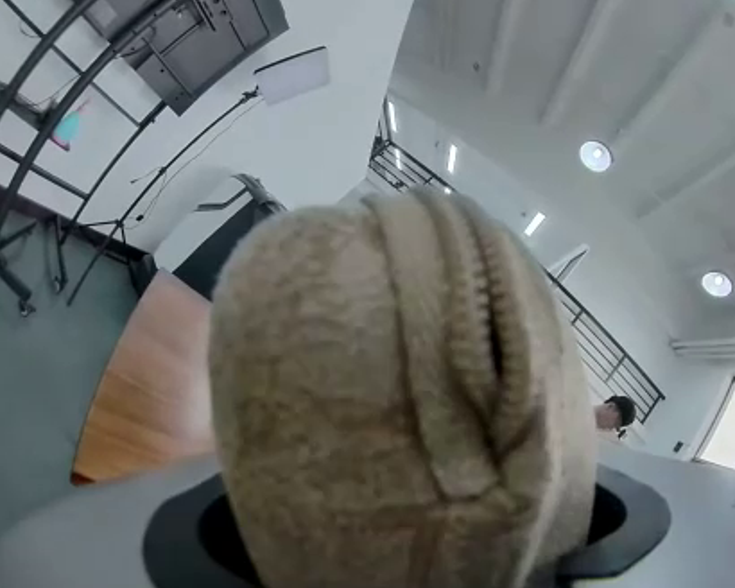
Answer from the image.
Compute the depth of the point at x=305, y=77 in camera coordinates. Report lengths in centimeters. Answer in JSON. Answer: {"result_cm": 127.4}
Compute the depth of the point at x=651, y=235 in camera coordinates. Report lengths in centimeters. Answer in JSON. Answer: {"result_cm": 332.1}
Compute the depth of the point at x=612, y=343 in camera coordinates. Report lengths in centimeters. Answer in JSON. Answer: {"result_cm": 365.8}
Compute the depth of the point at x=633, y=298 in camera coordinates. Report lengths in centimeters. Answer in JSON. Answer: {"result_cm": 360.2}
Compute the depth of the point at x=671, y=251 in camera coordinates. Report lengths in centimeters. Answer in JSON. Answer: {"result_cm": 310.1}
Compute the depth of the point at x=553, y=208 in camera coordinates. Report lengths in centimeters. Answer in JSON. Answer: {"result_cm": 440.6}
